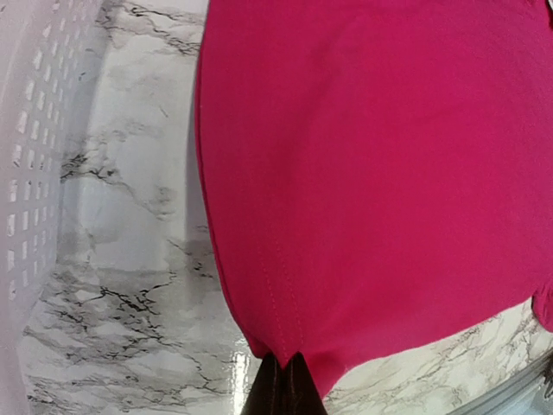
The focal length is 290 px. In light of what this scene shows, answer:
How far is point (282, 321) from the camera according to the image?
14.9cm

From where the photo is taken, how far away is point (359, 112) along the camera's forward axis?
156 millimetres

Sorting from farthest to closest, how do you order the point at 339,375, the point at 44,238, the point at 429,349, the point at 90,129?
the point at 429,349 → the point at 339,375 → the point at 90,129 → the point at 44,238

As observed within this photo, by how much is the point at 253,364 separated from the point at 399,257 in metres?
0.114

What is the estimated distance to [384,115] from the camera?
16.0 cm

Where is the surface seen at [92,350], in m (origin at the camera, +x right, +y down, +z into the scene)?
(-0.115, 0.083, 0.138)

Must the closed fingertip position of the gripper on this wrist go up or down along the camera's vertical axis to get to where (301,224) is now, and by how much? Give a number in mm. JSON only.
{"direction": "up", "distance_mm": 47}

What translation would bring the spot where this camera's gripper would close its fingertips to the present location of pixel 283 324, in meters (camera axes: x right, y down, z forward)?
(0.000, 0.006, 0.056)

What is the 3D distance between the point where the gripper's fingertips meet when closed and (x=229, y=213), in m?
0.078

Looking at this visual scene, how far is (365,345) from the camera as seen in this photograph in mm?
171

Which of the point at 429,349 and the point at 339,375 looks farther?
the point at 429,349

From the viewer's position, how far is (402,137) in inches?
6.47

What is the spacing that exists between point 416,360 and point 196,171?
22.7cm

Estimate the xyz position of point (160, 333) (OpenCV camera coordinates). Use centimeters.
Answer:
(-7.1, 7.0, 15.0)

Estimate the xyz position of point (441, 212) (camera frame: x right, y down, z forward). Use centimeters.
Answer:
(10.7, -0.1, 17.6)

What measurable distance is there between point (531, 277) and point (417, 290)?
0.621 ft

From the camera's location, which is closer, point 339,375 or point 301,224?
point 301,224

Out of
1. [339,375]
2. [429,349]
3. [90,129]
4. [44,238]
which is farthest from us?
[429,349]

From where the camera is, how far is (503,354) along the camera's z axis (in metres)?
0.260

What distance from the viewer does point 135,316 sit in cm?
14.6

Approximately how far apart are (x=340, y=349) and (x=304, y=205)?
0.093 meters

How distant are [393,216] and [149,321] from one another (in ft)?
0.510

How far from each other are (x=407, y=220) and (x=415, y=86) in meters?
0.088

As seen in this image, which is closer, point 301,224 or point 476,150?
point 301,224

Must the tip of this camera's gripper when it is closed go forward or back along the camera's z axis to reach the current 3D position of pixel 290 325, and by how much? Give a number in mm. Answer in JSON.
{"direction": "forward", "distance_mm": 57}

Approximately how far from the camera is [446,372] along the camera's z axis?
0.737 feet

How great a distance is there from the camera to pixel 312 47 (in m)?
0.146
